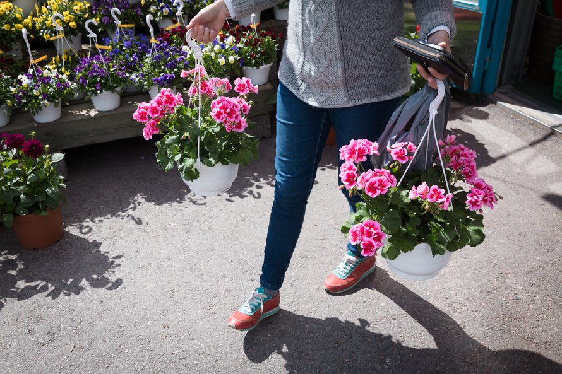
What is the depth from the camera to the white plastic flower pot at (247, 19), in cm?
458.6
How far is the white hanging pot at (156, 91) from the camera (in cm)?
386.3
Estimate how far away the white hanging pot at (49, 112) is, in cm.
361.5
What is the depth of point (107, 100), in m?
3.742
